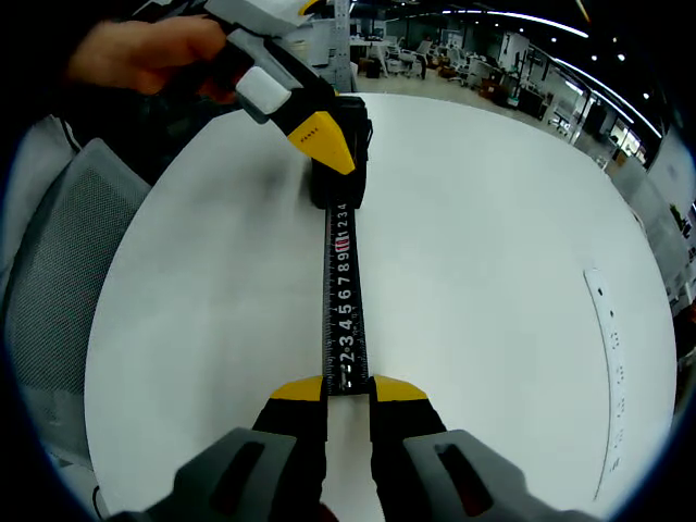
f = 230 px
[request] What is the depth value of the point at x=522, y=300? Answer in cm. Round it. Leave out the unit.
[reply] 15
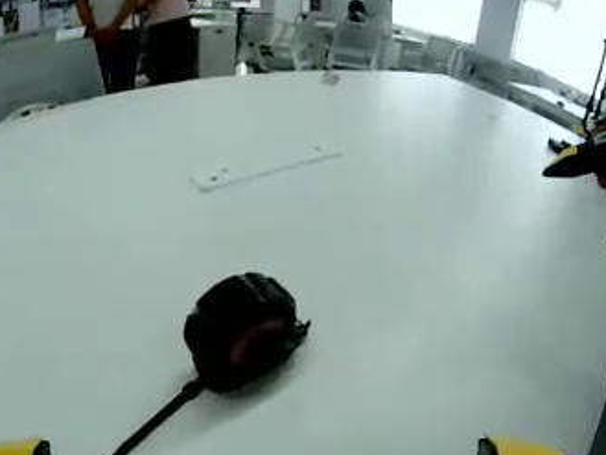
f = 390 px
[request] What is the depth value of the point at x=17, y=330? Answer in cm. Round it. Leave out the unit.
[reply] 29
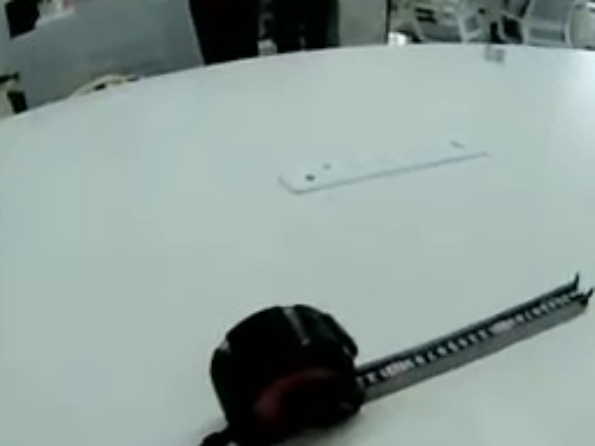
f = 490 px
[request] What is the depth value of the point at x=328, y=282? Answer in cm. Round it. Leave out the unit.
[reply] 42
